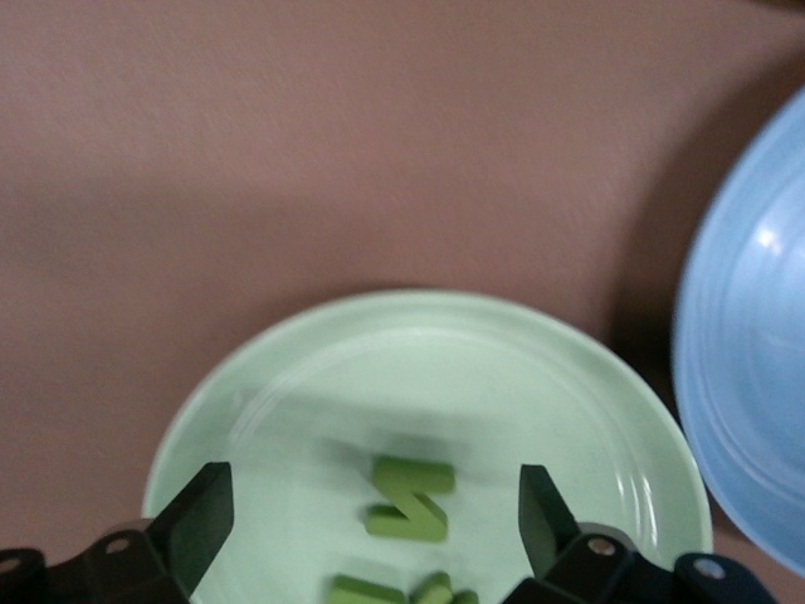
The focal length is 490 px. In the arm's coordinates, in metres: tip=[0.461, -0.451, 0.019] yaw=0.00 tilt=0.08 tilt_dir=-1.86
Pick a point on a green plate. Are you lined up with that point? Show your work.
Green plate: at (479, 384)
Where the gripper would land: (380, 465)
Offset right in the picture ≈ 0.037 m
Offset up in the picture ≈ 0.030 m
Picture right, in the arm's axes = (cos(yaw), sin(yaw)) = (cos(0.00), sin(0.00)) = (1.000, 0.000)
Picture up, in the arm's axes = (-sin(yaw), cos(yaw)) = (0.000, 1.000)
Move = offset right · picture right + offset up · picture up = 0.037 · (1.000, 0.000) + 0.030 · (0.000, 1.000) = (0.037, 0.030) m
New position = tip + move = (0.461, -0.451) + (0.037, 0.030) = (0.498, -0.421) m
Distance to move = √(0.037² + 0.030²) = 0.048 m
Lined up (within 0.02 m)? 0.048 ≥ 0.02, so no
